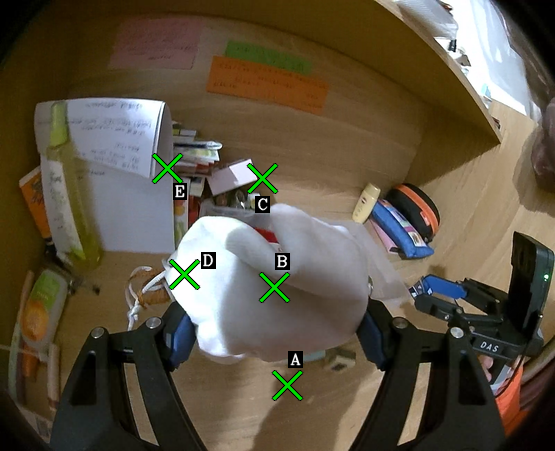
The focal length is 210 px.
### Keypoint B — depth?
0.080 m

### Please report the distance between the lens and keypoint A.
0.178 m

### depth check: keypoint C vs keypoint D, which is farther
Keypoint C

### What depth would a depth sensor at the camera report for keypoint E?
0.209 m

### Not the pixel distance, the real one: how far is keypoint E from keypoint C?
0.216 m

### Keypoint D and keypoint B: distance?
0.038 m

